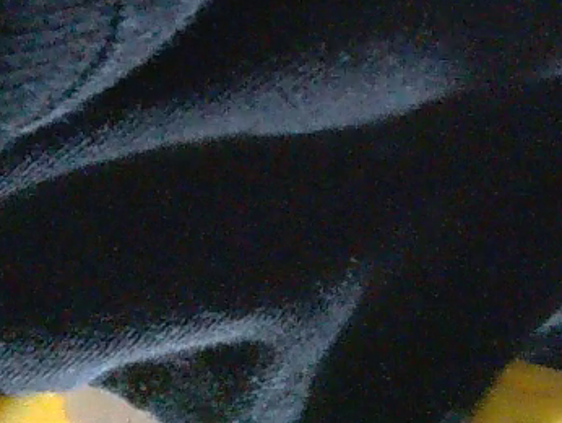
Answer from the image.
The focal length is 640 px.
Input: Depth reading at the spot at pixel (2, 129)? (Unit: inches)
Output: It's about 2.3 inches away.
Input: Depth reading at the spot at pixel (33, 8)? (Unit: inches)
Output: It's about 2.1 inches away.
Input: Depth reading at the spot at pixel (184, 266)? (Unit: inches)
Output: It's about 2.9 inches away.
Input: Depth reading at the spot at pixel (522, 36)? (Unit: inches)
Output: It's about 2.7 inches away.
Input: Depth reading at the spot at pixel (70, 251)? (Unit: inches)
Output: It's about 2.9 inches away.
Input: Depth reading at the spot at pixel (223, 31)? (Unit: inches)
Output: It's about 2.5 inches away.
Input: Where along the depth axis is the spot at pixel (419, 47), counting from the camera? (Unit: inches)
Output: It's about 2.6 inches away.
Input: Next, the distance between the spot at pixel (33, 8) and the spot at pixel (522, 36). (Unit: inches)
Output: The distance is about 2.0 inches.
